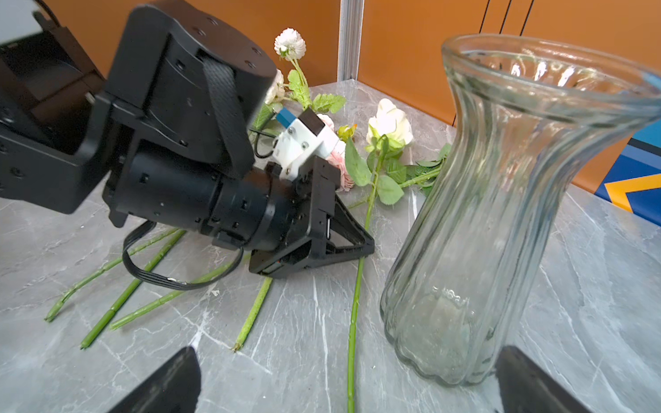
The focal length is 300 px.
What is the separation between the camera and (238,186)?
0.203m

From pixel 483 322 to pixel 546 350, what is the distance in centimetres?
12.3

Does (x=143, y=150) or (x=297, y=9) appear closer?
(x=143, y=150)

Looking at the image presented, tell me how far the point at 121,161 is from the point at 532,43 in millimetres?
246

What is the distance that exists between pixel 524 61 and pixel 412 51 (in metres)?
0.548

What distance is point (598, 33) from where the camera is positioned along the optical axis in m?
0.394

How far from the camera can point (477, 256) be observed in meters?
0.168

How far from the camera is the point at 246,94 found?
0.503 ft

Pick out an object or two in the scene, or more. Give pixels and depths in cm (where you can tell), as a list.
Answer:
- clamped stem [354, 324]: 26.7 cm
- glass vase [508, 208]

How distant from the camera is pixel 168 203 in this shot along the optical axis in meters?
0.184

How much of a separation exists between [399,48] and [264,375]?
2.202 feet

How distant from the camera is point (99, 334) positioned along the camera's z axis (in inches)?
10.18

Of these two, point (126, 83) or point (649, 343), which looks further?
point (649, 343)

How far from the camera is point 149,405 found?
0.252 feet

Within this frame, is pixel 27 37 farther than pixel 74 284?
No

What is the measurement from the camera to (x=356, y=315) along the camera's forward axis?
273mm

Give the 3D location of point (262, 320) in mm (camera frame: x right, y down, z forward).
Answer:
(-58, 92, 269)

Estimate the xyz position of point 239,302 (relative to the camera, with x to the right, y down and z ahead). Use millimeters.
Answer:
(-81, 81, 281)
